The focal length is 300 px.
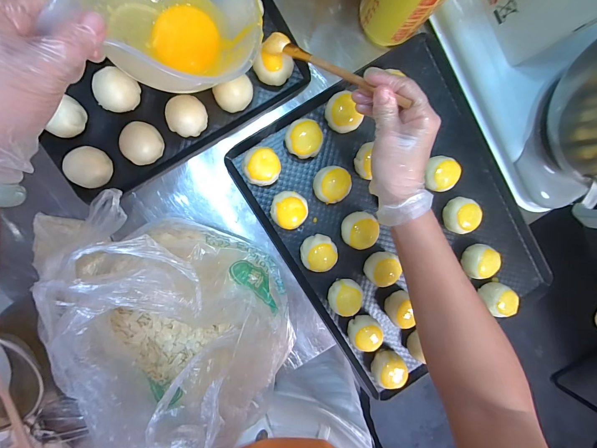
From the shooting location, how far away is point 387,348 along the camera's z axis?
465 mm

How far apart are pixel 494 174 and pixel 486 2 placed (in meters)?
0.229

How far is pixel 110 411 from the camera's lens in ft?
0.912

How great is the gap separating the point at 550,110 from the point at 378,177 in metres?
0.295

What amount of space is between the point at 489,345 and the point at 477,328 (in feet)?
0.055

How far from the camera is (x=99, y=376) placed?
0.901ft

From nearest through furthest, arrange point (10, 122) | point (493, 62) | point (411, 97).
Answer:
point (10, 122)
point (411, 97)
point (493, 62)

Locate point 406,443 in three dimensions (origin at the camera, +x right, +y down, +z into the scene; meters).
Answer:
(0.539, 1.101, 1.483)

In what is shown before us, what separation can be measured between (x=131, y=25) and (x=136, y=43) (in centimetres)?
1.6

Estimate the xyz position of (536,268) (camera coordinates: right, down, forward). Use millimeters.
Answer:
(393, 74, 489)

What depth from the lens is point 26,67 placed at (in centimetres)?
17.5

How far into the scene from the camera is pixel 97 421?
0.273 metres

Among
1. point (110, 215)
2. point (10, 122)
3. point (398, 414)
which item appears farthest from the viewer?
point (398, 414)

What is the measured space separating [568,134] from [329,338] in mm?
417

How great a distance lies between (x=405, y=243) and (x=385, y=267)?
0.416 feet

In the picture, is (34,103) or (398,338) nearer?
(34,103)

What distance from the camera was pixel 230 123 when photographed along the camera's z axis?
40.3cm

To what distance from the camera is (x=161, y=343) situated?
1.180ft

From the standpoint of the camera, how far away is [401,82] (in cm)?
27.0

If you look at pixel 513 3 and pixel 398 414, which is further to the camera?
pixel 398 414

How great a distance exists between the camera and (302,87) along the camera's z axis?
1.341ft

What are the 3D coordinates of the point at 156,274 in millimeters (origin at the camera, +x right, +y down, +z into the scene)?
(-127, 45, 263)

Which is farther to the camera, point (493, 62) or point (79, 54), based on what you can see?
point (493, 62)
